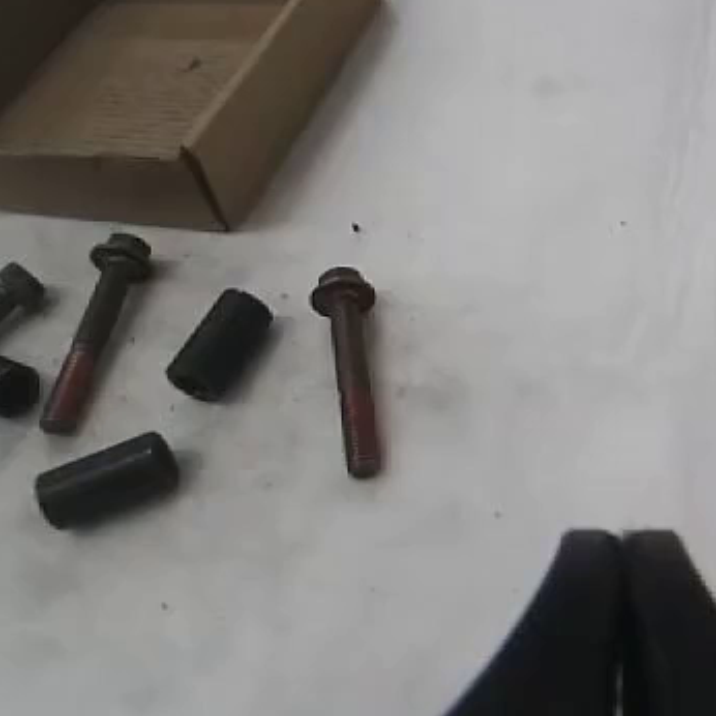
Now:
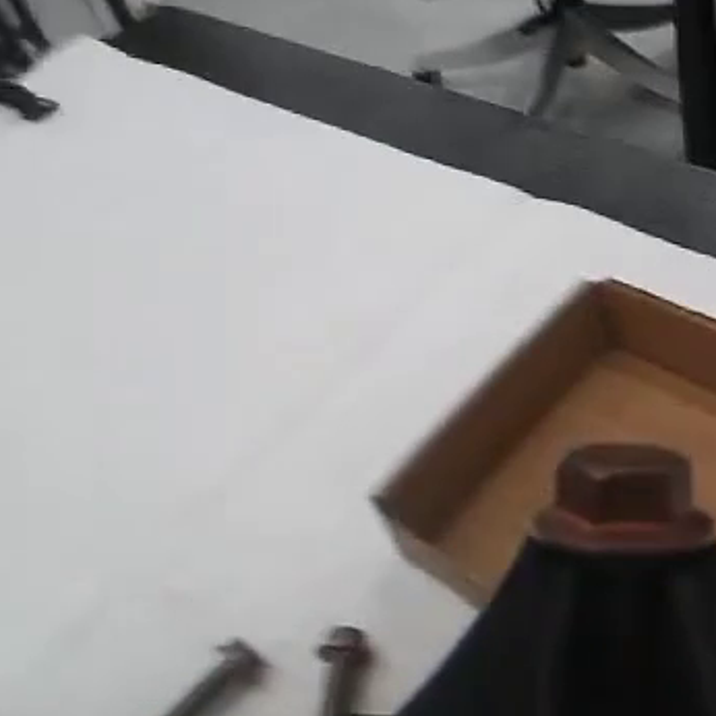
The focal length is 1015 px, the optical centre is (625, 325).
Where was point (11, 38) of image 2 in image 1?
out of view
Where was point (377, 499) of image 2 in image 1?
out of view
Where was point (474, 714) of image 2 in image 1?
on the gripper
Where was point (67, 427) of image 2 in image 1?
out of view
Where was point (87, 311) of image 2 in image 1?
out of view
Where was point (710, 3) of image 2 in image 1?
out of view
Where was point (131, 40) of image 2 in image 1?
out of view
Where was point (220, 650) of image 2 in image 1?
out of view
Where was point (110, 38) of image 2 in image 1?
out of view
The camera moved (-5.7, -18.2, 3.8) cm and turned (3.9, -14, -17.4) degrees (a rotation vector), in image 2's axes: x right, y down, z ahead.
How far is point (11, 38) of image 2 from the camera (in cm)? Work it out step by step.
Same point in image 1: out of view, so can't triangulate
Depth ≈ 203.5 cm
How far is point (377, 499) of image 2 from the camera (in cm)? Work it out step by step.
Same point in image 1: out of view, so can't triangulate
Depth ≈ 39.6 cm
